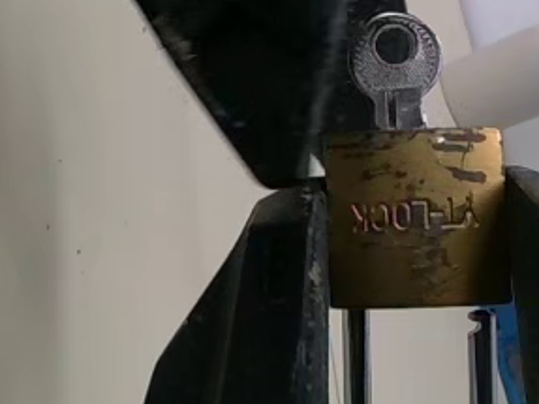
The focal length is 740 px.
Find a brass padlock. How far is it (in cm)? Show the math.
Location: (415, 194)
Edge pixels: (413, 131), (421, 305)
Size in pixels = sqrt((421 - 413)**2 + (305 - 131)**2) = 174 px
Actual size ~ 2.3 cm
Distance from the camera = focal length * actual size / size in pixels = 740 * 2.3 / 174 = 9.8 cm
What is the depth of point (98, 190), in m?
0.255
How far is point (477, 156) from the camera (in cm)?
9.7
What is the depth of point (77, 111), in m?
0.260
